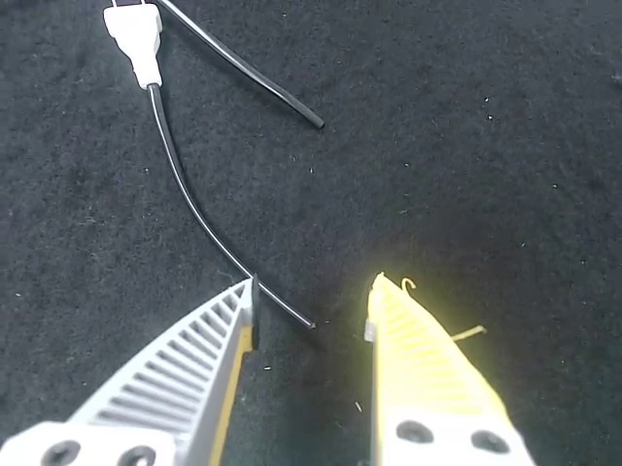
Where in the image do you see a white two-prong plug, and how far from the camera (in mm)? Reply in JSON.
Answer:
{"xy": [137, 29], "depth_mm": 194}

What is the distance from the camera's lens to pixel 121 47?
0.19m

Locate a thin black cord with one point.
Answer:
(194,209)

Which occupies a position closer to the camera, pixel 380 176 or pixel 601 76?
pixel 380 176

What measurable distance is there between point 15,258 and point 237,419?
100 millimetres

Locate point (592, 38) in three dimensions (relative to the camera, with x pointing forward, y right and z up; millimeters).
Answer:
(243, 161, 104)

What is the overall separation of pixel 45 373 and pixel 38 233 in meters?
0.05

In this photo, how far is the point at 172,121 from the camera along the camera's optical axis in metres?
0.19

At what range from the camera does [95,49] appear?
0.650 ft

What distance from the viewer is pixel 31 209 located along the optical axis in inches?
6.65

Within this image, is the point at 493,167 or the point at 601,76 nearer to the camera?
the point at 493,167

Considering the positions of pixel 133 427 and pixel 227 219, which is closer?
pixel 133 427

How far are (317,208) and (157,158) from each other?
69 millimetres

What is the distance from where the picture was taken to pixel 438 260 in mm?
185

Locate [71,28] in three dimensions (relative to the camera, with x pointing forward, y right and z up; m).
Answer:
(0.200, -0.103, 0.090)

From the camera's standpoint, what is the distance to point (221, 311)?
0.377 ft

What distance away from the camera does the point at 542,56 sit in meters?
0.23

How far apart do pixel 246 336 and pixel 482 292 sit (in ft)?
0.36

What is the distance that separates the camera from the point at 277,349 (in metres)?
0.16
